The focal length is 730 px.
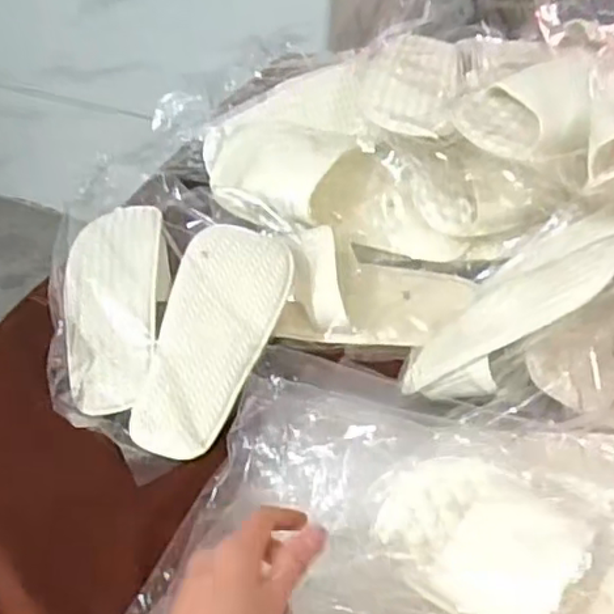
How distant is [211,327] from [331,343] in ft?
0.39

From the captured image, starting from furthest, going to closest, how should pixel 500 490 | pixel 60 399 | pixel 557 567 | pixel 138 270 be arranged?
pixel 138 270 > pixel 60 399 > pixel 500 490 > pixel 557 567

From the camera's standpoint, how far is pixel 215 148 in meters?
0.83

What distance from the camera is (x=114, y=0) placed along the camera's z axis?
174.0cm

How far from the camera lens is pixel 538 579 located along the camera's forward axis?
430 millimetres

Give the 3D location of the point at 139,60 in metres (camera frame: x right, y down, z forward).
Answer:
(-0.399, -0.577, 1.771)

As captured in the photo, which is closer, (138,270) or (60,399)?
(60,399)

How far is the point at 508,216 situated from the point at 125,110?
52.24 inches

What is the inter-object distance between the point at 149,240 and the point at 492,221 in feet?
1.07

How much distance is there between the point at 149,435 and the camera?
1.910ft

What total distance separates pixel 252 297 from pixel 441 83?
0.30 m

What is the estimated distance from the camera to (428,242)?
74.4 centimetres

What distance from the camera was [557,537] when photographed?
1.434 ft

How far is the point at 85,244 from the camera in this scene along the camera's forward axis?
694 millimetres

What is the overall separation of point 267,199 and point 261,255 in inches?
3.41

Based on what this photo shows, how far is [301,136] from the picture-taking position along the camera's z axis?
780mm

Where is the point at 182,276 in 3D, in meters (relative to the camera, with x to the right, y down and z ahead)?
(-0.112, -0.026, 0.656)

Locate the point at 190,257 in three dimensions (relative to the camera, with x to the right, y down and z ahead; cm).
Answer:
(-10.6, -4.4, 66.2)

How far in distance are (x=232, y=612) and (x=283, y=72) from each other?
0.78 metres

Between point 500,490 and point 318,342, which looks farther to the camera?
point 318,342

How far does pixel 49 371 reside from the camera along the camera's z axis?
624 mm

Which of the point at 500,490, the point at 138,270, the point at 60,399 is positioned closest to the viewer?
the point at 500,490

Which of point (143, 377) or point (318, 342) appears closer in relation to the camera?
point (143, 377)
